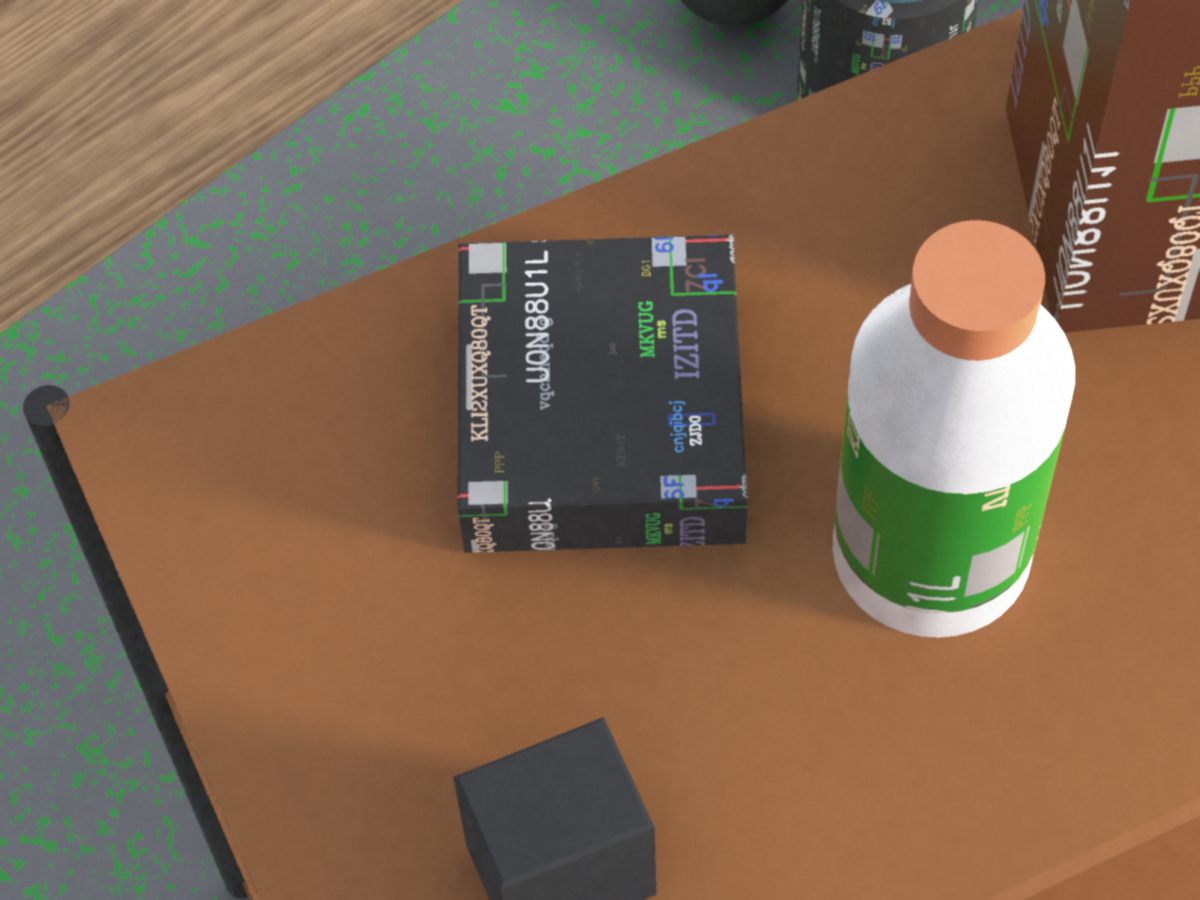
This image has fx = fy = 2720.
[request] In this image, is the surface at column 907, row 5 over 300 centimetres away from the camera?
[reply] Nope.
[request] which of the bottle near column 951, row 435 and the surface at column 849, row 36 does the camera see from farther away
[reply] The surface at column 849, row 36.
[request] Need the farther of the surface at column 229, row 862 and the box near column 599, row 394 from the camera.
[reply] The surface at column 229, row 862.
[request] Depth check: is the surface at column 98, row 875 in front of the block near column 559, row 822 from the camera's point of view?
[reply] Nope.
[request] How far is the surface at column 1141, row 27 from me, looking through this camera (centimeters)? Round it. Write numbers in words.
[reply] Sixty-five centimetres.
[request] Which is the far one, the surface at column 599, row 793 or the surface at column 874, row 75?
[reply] The surface at column 874, row 75.
